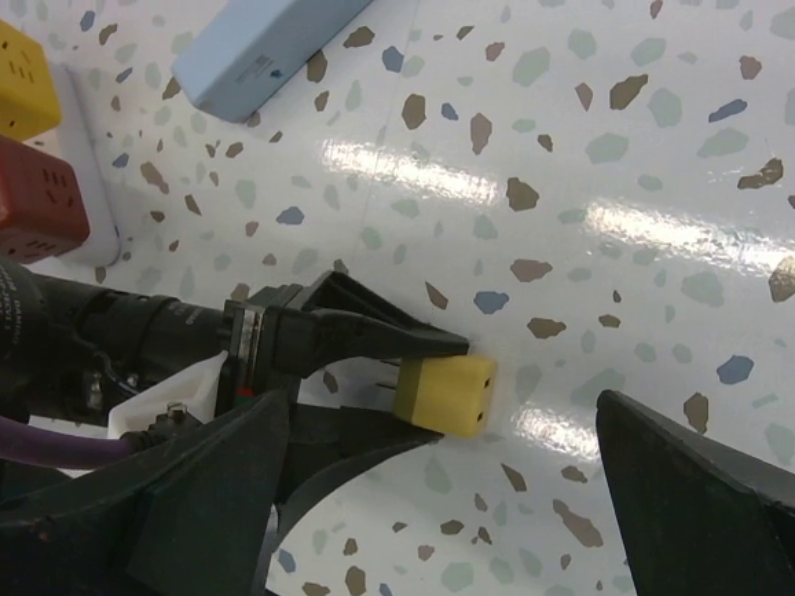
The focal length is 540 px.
- After a 180-degree roll of the camera about its lens axis, is the red block located at [35, 200] pictured to the right or left of the light blue block located at [262, 57]?
= right
- In a pixel editor, which arrow, right or left, would you hold to drag a marker placed on the red block located at [35, 200] over to the light blue block located at [262, 57]?
= right
- To centre the yellow block located at [21, 70] in a zoomed-in view, which direction should the view window pan, left or right?
= left
